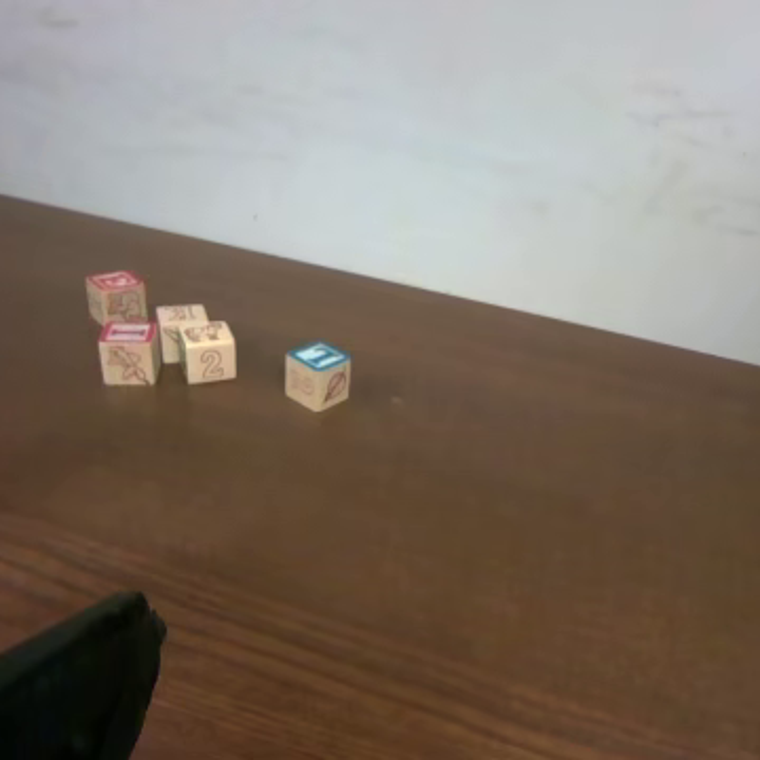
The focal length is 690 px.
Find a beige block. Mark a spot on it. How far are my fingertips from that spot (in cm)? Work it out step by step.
Where the fingertips would meet: pixel (482, 629), depth ≈ 9.5 cm
Beige block: pixel (317, 366), depth ≈ 43.4 cm
Forward = object depth - fingertip depth = 43.4 - 9.5 = 33.9 cm
Right of the fingertips ≈ -10.5 cm
Down from the fingertips ≈ -4.2 cm
Straight-line distance = √(forward² + right² + down²) = √(33.9² + (-10.5)² + (-4.2)²) = 35.7 cm
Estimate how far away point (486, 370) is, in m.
0.53
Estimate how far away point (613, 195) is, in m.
0.57
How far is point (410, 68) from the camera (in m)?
0.56
